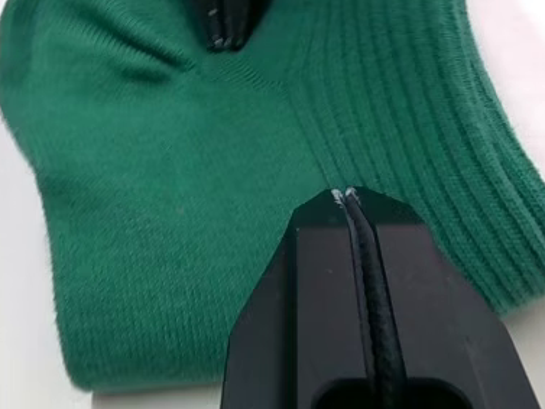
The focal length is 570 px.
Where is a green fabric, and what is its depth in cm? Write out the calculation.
Pixel: (175, 153)
Endpoints: (38, 183), (486, 78)
Apparent size = sqrt((486 - 38)^2 + (183 - 78)^2) = 460 px
True size ≈ 8.8 cm
Distance from the camera = focal length * true size / apparent size = 570 * 8.8 / 460 = 10.9 cm
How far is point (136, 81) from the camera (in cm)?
12.3
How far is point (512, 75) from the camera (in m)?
0.119
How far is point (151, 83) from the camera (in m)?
0.124
